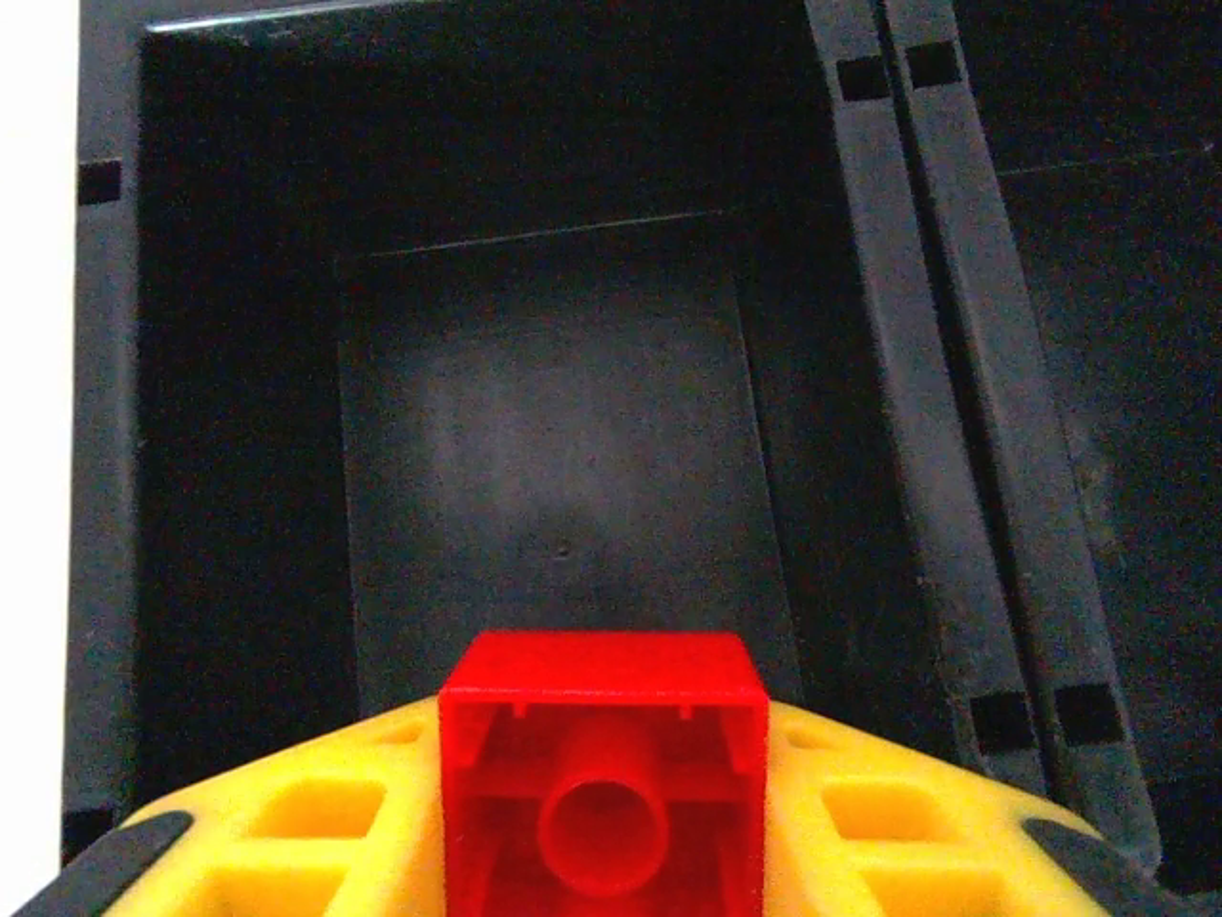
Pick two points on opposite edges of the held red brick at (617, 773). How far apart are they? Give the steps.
Physical span ≈ 3.0 cm
Edges: (442, 773), (764, 773)
Apparent span = 764 - 442 = 322 px
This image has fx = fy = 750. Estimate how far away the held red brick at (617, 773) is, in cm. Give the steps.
Depth = focal length × physical span / apparent span = 750 × 3.0 / 322 = 7.0 cm
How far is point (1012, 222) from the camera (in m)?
0.181
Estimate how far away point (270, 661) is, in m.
0.132
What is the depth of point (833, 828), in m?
0.063
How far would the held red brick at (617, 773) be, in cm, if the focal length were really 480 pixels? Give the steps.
Depth = focal length × physical span / apparent span = 480 × 3.0 / 322 = 4.5 cm
